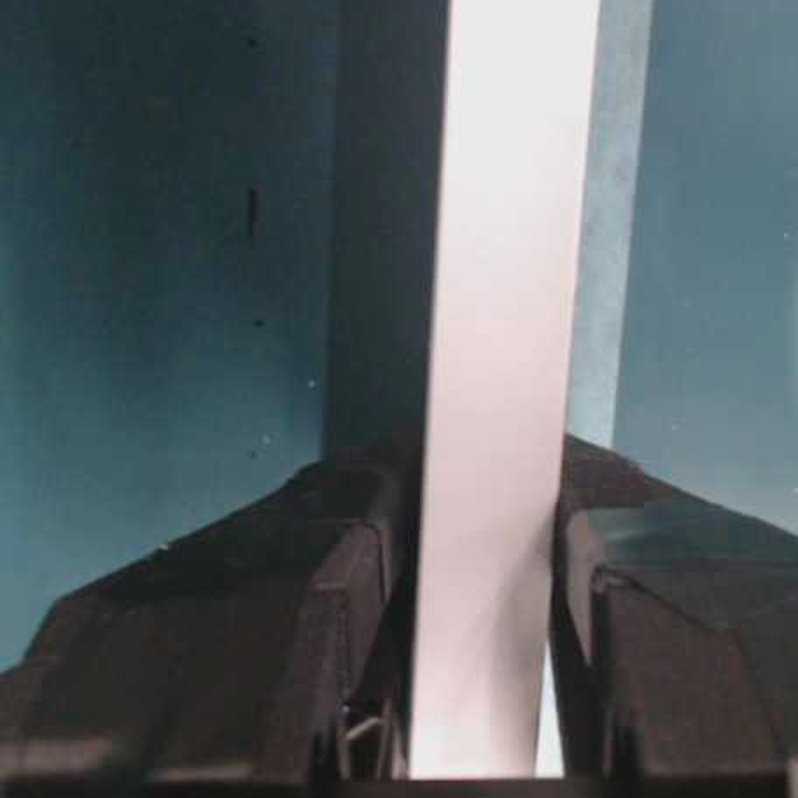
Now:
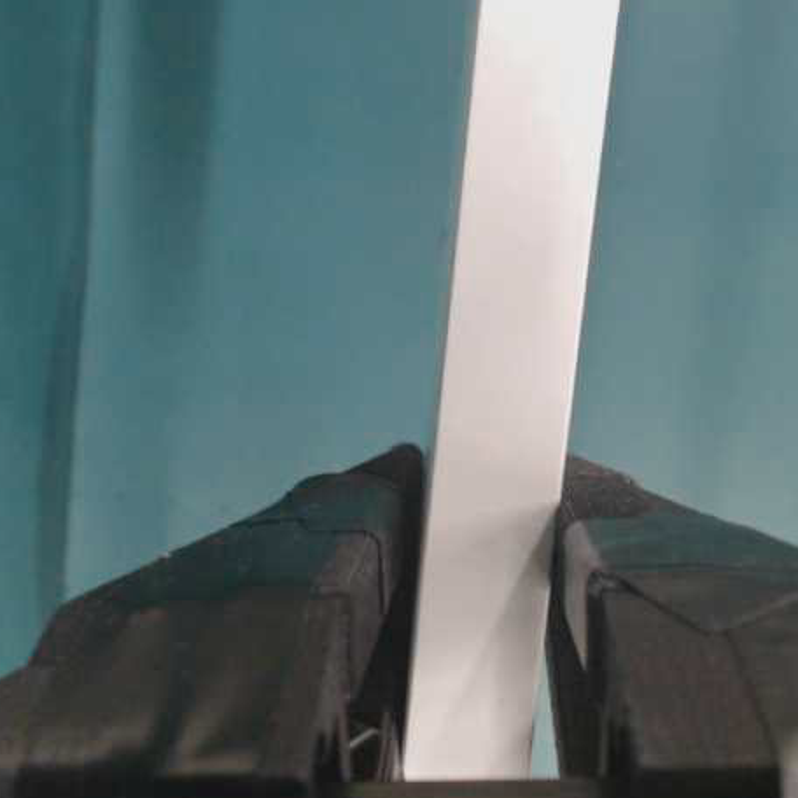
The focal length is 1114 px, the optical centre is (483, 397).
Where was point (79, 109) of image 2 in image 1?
out of view
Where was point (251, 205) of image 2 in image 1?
out of view
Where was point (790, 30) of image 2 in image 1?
out of view
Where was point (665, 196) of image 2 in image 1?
out of view
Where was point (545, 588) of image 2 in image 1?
moved
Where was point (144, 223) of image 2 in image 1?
out of view
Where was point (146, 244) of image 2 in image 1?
out of view
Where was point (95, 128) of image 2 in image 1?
out of view
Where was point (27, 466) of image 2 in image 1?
out of view
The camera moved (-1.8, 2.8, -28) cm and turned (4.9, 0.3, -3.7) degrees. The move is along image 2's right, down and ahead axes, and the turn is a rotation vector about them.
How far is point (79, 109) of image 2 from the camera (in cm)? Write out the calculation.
In image 1: out of view, so can't triangulate
Depth ~ 41.3 cm
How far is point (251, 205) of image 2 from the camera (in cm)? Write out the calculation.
In image 1: out of view, so can't triangulate
Depth ~ 41.9 cm
